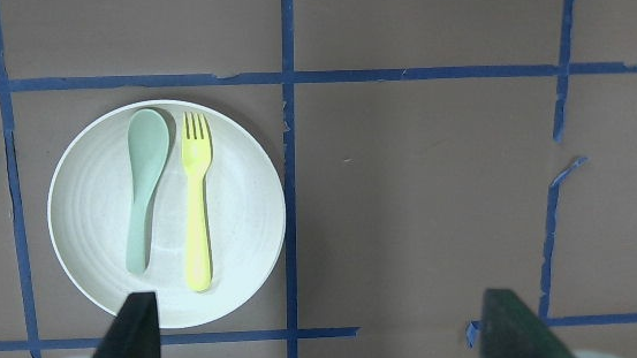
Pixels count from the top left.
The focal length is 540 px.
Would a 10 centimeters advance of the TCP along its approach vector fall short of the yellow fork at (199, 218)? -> yes
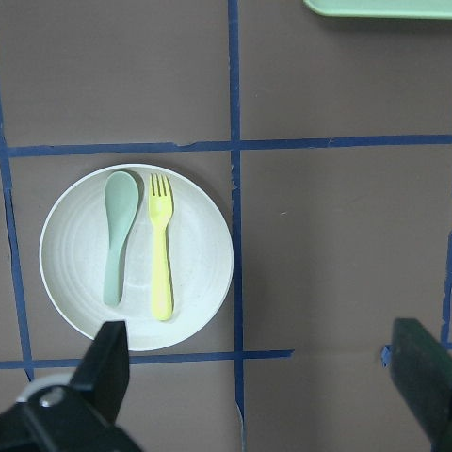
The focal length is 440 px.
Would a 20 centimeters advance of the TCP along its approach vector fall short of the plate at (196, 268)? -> yes
